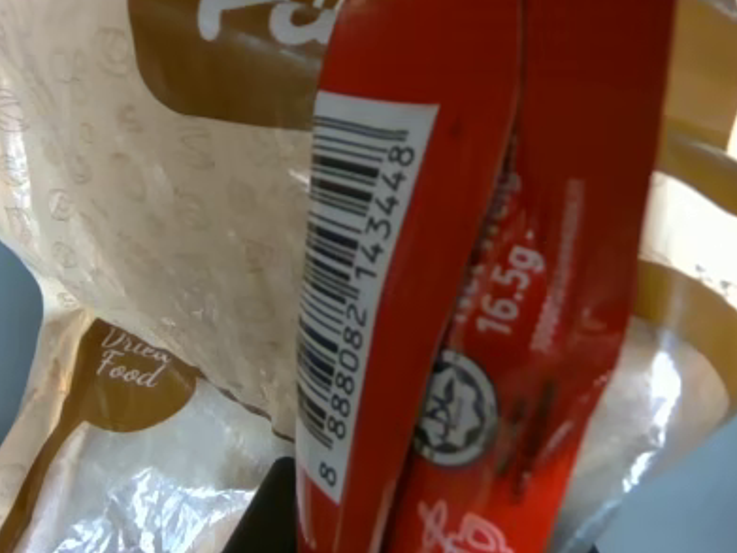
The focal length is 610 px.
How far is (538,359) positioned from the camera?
0.05 meters

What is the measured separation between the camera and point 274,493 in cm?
7.3

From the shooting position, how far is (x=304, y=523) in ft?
0.22

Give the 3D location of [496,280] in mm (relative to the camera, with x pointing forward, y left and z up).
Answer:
(53, -11, 0)

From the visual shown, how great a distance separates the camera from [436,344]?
0.181 ft

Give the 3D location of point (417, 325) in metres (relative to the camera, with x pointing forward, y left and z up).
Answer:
(0.056, -0.005, -0.004)

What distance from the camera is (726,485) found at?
12.0 centimetres

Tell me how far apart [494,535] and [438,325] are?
1.9 cm

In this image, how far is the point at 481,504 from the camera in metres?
0.05

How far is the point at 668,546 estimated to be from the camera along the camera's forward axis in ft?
0.41

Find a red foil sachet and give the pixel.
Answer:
(432, 257)

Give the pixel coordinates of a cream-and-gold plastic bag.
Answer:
(115, 217)

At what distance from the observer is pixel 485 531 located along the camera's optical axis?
0.177 ft
